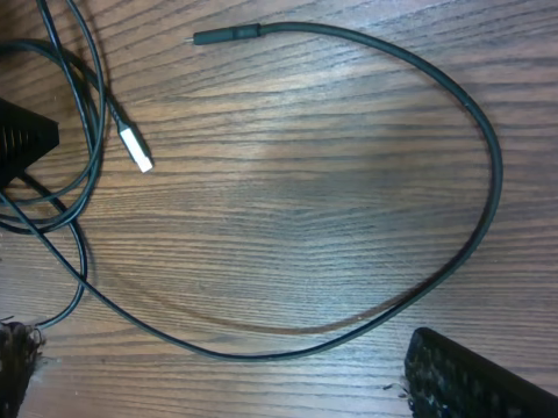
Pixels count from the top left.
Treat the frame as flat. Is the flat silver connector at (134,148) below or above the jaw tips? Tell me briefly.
The flat silver connector at (134,148) appears above the jaw tips in the frame.
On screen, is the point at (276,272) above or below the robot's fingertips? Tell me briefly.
The point at (276,272) appears above the robot's fingertips in the picture.
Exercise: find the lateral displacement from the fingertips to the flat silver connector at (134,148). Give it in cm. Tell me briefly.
5.8 cm left, more or less.
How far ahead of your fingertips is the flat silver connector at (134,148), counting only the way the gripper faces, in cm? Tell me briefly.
Approximately 15.8 cm.
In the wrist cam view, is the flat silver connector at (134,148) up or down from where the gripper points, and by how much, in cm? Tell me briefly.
Offset is 0.7 cm up.
